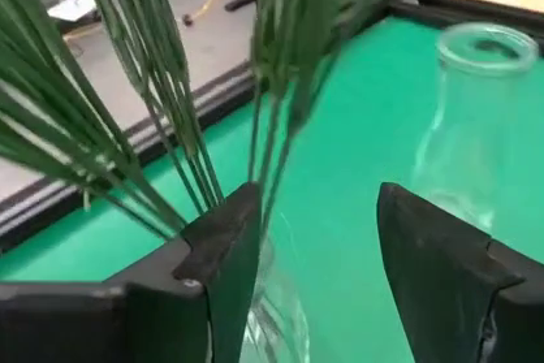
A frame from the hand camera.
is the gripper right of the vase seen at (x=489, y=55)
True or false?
False.

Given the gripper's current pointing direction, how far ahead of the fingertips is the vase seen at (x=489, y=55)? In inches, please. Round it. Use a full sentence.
The along-axis distance from the fingertips to the vase seen at (x=489, y=55) works out to 5 in.

